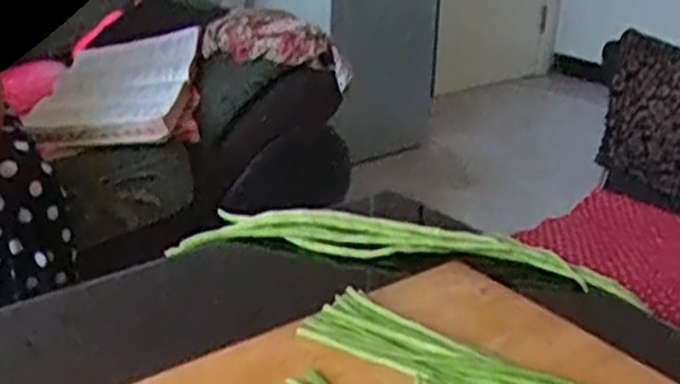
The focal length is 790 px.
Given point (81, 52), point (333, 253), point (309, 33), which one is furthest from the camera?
point (81, 52)

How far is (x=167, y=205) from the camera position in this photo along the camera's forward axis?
1.26 meters

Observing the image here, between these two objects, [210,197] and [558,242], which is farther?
[210,197]

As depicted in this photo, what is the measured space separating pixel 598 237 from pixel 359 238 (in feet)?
1.71

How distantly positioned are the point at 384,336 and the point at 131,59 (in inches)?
37.82

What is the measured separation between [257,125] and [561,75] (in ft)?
5.32

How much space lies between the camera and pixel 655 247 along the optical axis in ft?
3.96

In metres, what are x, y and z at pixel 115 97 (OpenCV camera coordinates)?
(-0.372, -0.157, 1.310)

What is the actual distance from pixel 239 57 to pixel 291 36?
0.10 meters

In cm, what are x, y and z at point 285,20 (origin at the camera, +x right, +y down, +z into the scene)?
(-9.6, -29.9, 138.1)

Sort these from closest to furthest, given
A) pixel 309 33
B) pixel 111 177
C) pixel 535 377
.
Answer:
1. pixel 535 377
2. pixel 111 177
3. pixel 309 33

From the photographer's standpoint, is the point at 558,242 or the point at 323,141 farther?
the point at 323,141

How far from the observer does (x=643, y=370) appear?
660 mm

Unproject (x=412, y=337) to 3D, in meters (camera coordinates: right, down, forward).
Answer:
(0.062, 0.124, 0.671)

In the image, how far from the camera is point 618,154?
132.3 centimetres

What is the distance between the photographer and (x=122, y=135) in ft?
3.99

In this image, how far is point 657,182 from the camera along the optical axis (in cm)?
134.4

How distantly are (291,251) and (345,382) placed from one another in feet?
0.96

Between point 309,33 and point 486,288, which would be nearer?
point 486,288

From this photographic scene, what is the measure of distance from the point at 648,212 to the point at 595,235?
128mm

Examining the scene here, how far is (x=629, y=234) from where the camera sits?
123.7 centimetres

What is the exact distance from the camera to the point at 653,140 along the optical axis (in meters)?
1.26

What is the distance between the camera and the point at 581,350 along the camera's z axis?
69.1 centimetres
